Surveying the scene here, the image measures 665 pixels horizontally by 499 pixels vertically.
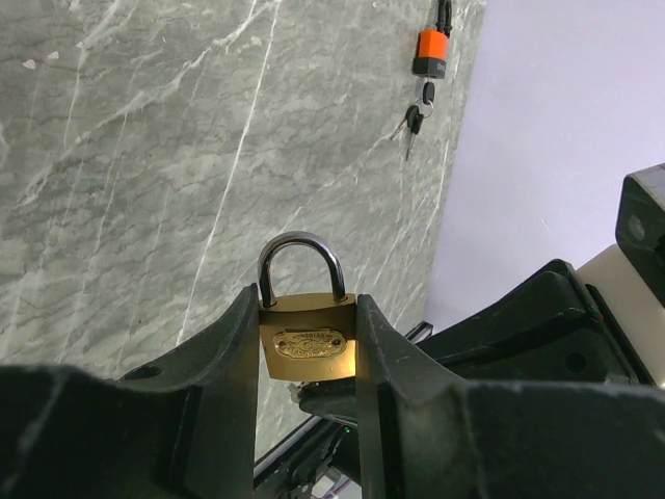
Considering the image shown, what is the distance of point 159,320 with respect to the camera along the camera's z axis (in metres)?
0.270

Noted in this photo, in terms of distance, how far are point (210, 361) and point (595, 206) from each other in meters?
0.606

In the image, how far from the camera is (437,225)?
63.2 centimetres

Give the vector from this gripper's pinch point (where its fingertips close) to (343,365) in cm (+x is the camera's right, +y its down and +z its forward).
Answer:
(1.0, 2.4, 0.1)

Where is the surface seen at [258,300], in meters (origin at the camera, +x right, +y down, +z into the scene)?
(-0.024, 0.016, 0.134)

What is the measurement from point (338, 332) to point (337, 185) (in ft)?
0.839

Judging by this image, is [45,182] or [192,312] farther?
[192,312]

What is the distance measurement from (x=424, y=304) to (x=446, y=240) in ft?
0.431

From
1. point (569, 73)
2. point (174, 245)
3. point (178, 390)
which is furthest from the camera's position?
point (569, 73)

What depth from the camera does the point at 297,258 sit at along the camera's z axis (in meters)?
0.370

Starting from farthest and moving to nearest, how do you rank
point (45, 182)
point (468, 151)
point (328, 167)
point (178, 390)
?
point (468, 151) > point (328, 167) > point (45, 182) > point (178, 390)

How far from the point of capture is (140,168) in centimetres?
22.8

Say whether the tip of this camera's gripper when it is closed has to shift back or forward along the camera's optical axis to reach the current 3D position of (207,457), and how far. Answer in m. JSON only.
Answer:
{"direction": "back", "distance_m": 0.076}

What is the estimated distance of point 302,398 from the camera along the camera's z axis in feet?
0.585

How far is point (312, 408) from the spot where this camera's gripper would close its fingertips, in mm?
58

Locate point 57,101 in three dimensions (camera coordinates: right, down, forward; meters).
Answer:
(-0.127, -0.070, 0.186)

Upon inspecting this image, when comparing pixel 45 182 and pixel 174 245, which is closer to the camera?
pixel 45 182

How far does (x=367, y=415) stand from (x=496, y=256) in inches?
23.59

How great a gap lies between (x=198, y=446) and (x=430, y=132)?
0.501 m

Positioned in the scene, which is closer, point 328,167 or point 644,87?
point 328,167

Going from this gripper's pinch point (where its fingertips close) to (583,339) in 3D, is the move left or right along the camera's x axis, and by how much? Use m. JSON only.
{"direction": "right", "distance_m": 0.097}

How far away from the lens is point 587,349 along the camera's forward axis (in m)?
0.144

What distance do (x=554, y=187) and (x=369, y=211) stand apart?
302 millimetres

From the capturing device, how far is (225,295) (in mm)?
311

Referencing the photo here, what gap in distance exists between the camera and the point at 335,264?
14.0 centimetres

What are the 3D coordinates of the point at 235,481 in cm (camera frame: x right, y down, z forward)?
(-2.2, 5.4, 9.4)

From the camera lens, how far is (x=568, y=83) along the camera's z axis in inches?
20.78
